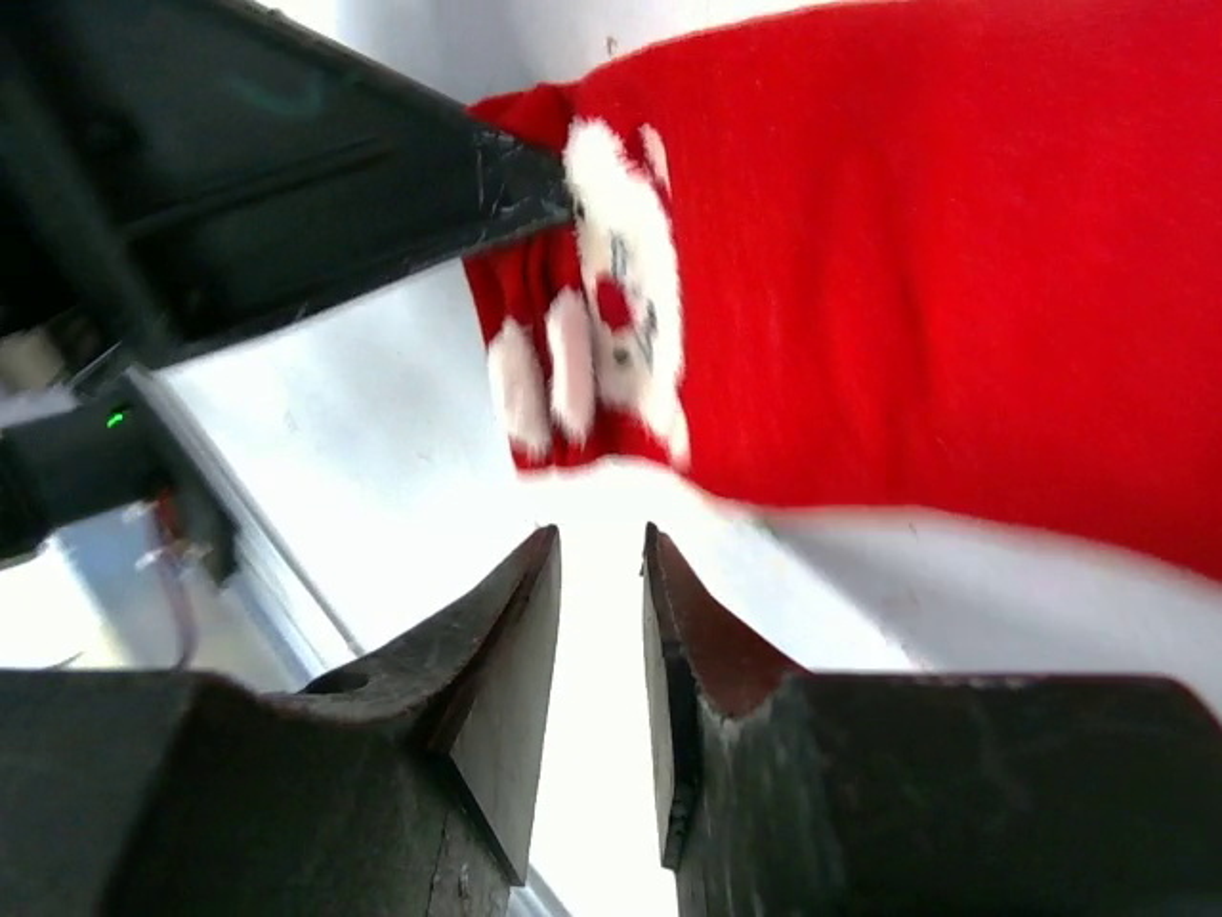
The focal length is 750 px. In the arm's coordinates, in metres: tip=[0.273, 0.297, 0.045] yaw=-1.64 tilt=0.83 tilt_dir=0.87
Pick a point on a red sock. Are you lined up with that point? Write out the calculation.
Red sock: at (936, 214)
Spot straight below the gripper: (696, 493)
Error right in the picture ≈ 0.048 m
Error up in the picture ≈ 0.064 m
Picture right, in the arm's axes = (cos(yaw), sin(yaw)) = (cos(-1.64), sin(-1.64)) = (-0.069, -0.998)
Picture up, in the arm's axes = (-sin(yaw), cos(yaw)) = (0.998, -0.069)
Move = error right * picture right + error up * picture up = 0.048 * (-0.069, -0.998) + 0.064 * (0.998, -0.069) = (0.061, -0.052) m
Goal = tip + move = (0.273, 0.297) + (0.061, -0.052) = (0.334, 0.245) m
Length of the move = sqrt(0.061^2 + (-0.052)^2) = 0.080 m
Lined up (within 0.02 m)? 0.080 >= 0.02, so no
